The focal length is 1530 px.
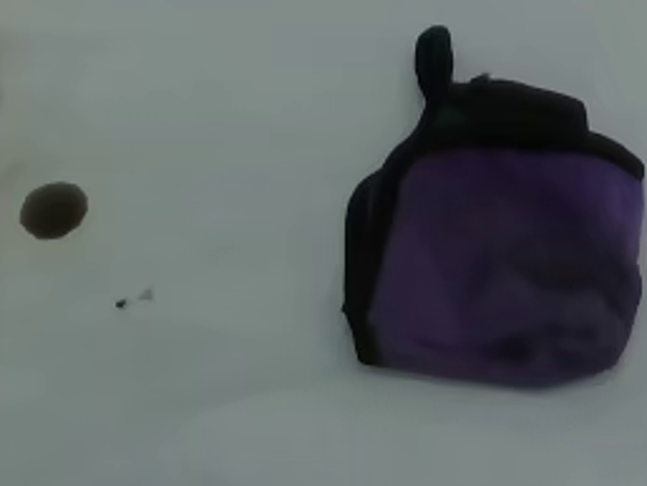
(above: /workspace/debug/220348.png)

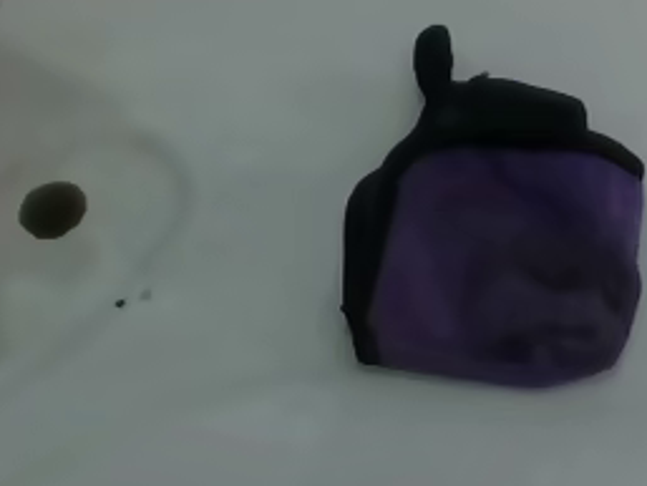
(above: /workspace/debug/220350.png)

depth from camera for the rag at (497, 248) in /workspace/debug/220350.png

around 577 millimeters

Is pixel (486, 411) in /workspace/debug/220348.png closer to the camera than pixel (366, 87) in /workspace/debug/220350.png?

yes

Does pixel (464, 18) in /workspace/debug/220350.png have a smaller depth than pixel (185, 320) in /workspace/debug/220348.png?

no

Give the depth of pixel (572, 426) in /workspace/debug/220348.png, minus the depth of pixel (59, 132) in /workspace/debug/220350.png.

-106 millimeters

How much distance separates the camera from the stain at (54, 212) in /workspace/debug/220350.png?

around 632 millimeters

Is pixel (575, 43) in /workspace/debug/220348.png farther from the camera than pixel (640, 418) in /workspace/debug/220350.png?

yes

